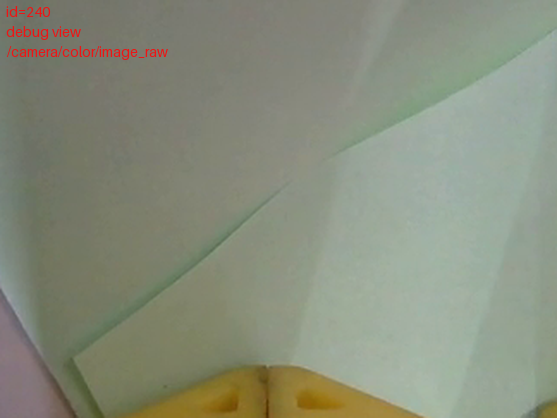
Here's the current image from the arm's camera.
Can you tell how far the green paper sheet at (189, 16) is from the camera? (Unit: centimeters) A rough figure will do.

8 centimeters

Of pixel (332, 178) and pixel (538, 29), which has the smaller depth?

pixel (332, 178)

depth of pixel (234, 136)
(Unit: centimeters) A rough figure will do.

9 centimeters

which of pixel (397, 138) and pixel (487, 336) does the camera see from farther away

pixel (487, 336)

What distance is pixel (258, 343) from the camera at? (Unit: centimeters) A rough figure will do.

10 centimeters

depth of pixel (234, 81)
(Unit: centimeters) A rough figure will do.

8 centimeters

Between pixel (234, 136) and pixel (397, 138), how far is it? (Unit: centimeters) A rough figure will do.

3 centimeters

